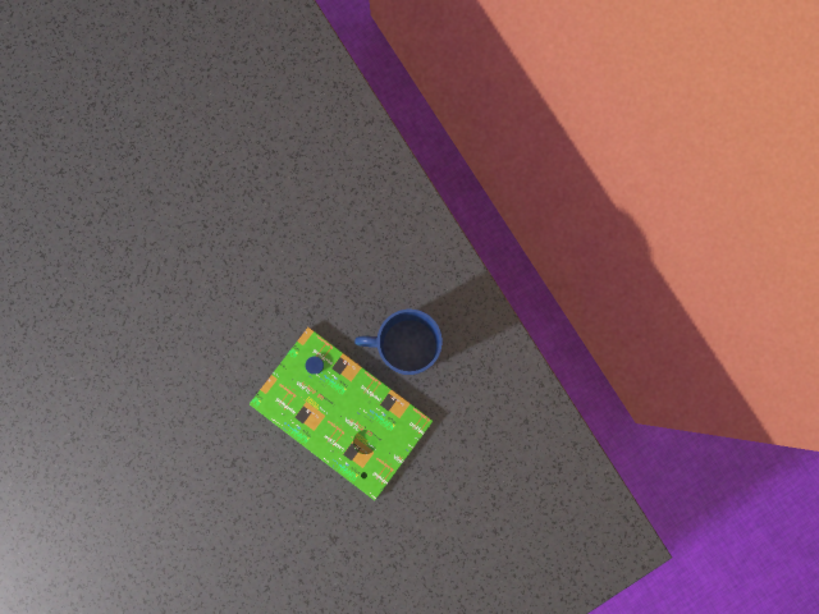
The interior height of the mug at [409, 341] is 9 centimeters.
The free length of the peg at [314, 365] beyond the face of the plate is 1 centimeter.
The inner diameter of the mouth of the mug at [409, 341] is 7 centimeters.
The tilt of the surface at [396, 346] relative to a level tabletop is 0°.
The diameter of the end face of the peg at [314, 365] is 2 centimeters.
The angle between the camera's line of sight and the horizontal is 83°.
